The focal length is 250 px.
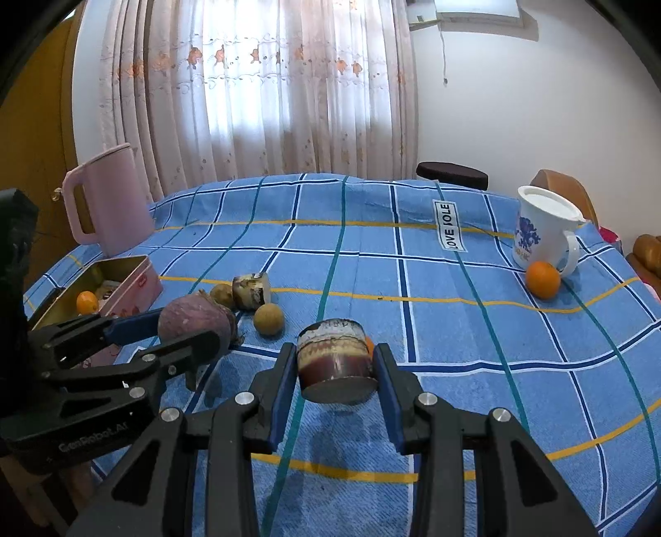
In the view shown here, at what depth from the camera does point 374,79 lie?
1496 millimetres

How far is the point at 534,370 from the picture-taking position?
5.78 inches

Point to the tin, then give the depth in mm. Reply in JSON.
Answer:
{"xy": [128, 281], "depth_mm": 208}

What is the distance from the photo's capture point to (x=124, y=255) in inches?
14.39

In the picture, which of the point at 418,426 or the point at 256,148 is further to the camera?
the point at 256,148

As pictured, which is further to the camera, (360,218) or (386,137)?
(386,137)

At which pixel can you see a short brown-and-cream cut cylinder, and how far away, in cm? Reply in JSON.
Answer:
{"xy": [335, 355], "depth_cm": 10.1}

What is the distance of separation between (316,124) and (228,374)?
1.505 m

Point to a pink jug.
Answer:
(112,203)

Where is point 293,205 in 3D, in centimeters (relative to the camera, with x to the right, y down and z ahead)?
(-6.5, -12.7, 39.3)

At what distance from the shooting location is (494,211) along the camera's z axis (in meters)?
0.326

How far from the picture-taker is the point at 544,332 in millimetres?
178

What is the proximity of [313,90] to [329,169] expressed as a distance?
1.758ft

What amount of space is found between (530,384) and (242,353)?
0.229 metres

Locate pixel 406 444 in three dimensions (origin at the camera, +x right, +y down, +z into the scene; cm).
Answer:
(2.1, 4.7, 6.1)

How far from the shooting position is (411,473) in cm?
10.8

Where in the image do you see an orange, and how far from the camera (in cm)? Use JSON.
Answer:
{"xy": [543, 279], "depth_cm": 21.2}

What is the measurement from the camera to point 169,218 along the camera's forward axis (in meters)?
0.461

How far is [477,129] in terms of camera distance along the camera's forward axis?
1.708m

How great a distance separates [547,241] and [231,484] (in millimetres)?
348

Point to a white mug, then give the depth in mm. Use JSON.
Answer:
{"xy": [541, 231], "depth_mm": 222}

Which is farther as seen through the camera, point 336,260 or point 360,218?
point 360,218
